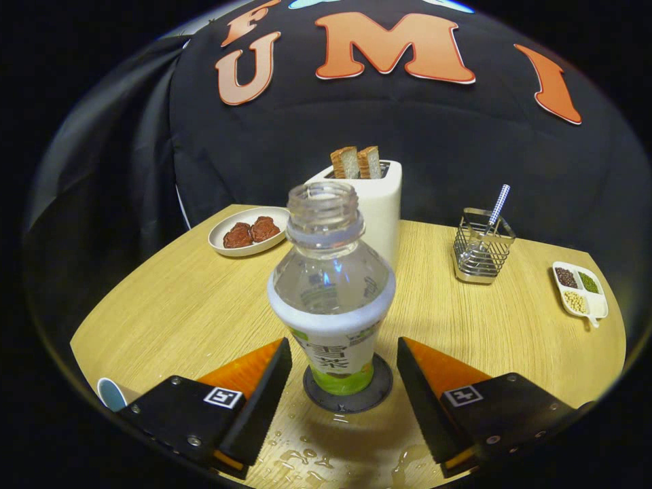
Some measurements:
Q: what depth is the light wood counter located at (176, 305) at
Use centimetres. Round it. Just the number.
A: 29
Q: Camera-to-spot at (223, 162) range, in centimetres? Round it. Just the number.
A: 71
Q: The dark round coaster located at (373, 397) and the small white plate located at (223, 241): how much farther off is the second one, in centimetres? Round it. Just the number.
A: 30
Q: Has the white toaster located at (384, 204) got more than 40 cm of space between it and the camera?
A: No.
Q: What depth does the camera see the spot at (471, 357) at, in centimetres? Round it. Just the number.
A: 16
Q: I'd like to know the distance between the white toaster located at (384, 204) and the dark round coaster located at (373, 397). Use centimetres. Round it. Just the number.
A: 21
